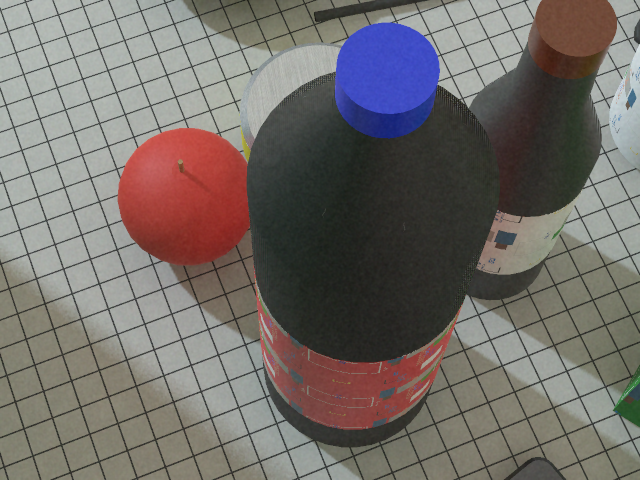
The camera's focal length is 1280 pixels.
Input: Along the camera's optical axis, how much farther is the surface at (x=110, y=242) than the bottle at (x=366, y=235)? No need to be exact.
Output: 27 centimetres.
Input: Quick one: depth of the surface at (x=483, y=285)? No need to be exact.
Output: Depth: 65 centimetres.
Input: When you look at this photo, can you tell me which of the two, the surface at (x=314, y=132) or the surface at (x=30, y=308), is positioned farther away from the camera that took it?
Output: Looks like the surface at (x=30, y=308).
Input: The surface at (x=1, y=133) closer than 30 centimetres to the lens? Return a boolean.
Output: False
